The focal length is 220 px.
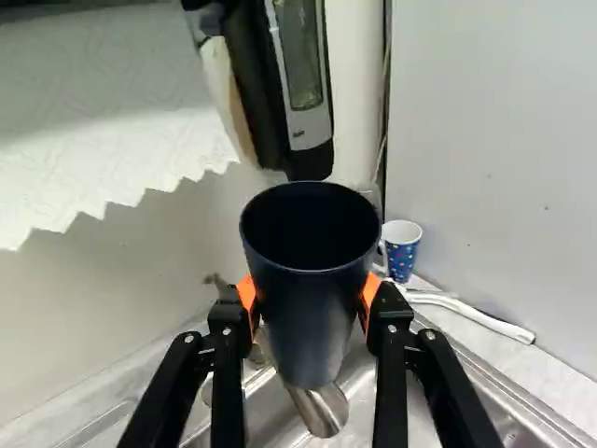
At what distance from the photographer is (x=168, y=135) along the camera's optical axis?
0.544ft

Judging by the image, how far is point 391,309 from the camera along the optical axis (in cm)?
12.4

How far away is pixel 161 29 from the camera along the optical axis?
5.89 inches

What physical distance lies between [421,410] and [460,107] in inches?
19.20

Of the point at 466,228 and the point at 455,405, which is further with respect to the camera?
the point at 466,228

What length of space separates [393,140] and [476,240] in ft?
0.840

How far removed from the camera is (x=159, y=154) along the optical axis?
0.538 feet

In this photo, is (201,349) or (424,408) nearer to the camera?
(201,349)

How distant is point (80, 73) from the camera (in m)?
0.134

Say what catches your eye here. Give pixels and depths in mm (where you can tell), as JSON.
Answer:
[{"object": "cup", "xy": [309, 328]}, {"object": "faucet spout", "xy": [322, 411], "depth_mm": 227}]

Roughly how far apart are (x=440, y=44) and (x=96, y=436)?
0.883 metres

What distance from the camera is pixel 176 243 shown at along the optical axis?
38.1 cm

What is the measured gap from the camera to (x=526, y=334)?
15.61 inches

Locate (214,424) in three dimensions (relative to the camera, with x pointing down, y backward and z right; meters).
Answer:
(0.072, -0.082, -0.035)

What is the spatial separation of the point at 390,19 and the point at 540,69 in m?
0.263

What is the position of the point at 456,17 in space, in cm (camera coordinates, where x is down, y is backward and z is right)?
(-30.8, -30.6, 21.3)

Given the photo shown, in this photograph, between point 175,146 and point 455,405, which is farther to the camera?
point 175,146

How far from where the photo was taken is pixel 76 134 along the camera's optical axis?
14.0 centimetres
